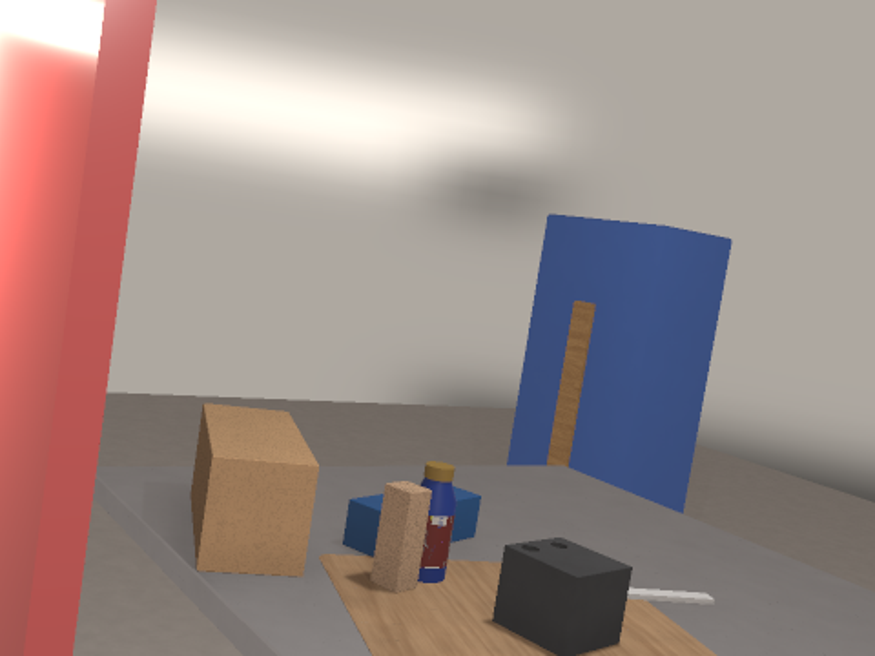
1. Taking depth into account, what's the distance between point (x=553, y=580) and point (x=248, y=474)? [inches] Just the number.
12
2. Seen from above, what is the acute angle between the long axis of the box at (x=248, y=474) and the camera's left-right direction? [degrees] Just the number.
75
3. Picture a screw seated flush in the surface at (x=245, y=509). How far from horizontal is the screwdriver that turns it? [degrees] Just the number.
0
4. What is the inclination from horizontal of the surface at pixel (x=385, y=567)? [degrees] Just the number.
90
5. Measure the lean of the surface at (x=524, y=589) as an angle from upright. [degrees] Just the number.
0
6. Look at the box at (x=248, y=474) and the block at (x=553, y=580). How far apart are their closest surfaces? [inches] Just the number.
7
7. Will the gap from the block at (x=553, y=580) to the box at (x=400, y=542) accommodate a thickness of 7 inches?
Nope
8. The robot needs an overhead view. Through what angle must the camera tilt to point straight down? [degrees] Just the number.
85
